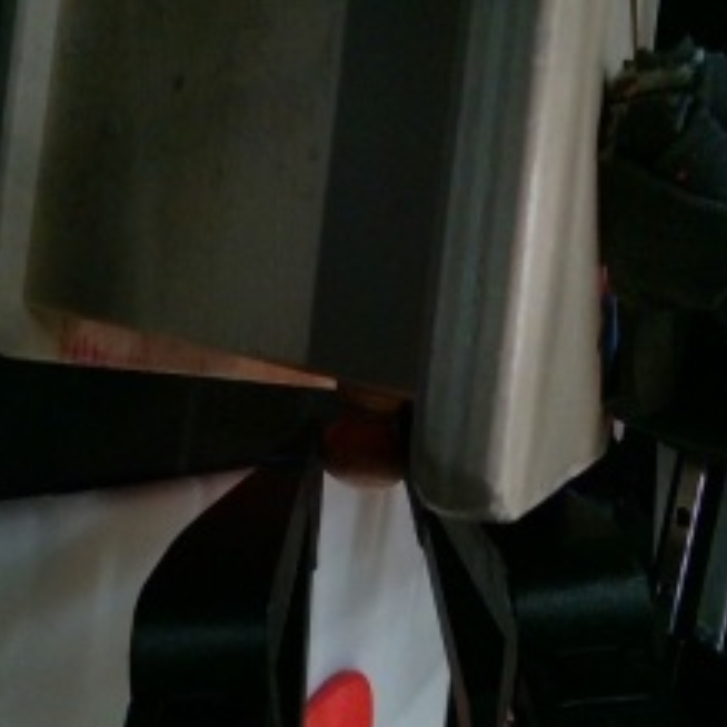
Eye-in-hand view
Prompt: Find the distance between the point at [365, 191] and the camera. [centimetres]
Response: 7.1 centimetres.

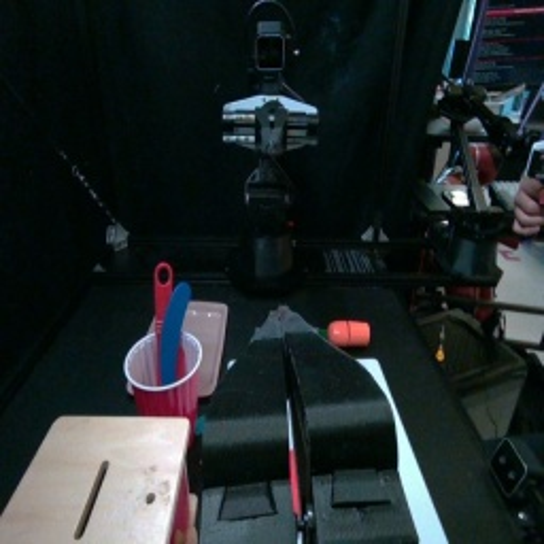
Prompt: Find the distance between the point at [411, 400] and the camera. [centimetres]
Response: 50.8 centimetres.

